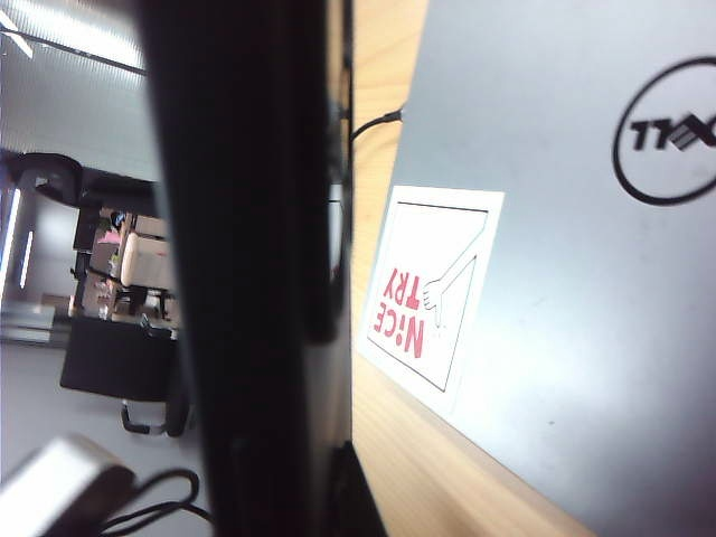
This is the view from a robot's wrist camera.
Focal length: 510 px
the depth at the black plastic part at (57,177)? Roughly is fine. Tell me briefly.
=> I'd estimate 111 centimetres.
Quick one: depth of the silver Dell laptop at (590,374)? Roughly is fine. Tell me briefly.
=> I'd estimate 15 centimetres.
